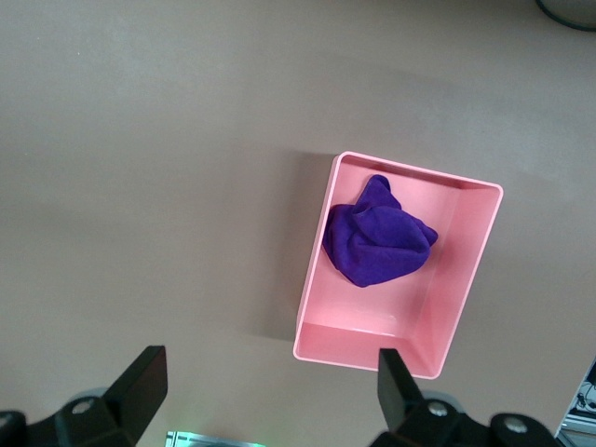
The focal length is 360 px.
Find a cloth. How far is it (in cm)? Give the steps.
Position in the image: (375, 242)
Edges: (343, 204), (407, 273)
Apparent span = sqrt((407 - 343)^2 + (273 - 204)^2) = 94 px
Physical span ≈ 15.0 cm
Depth = focal length * physical span / apparent span = 360 * 15.0 / 94 = 57.4 cm
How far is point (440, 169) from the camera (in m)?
0.594
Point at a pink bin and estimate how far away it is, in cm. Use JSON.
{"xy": [408, 314], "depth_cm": 65.3}
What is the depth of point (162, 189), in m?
0.578
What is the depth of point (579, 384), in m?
0.709
